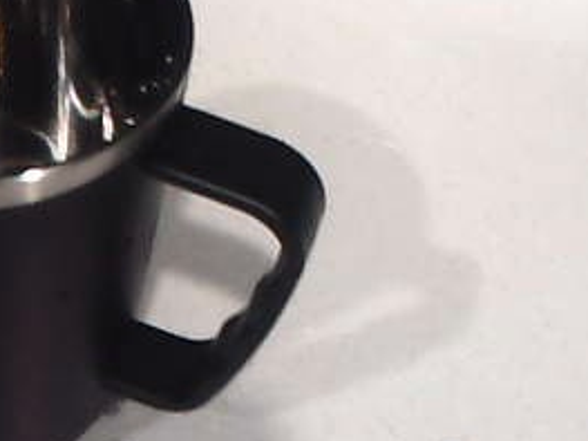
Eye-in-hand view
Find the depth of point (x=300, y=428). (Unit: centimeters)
About 27 cm.

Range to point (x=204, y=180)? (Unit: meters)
About 0.18 m.

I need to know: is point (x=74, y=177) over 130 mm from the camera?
Yep.

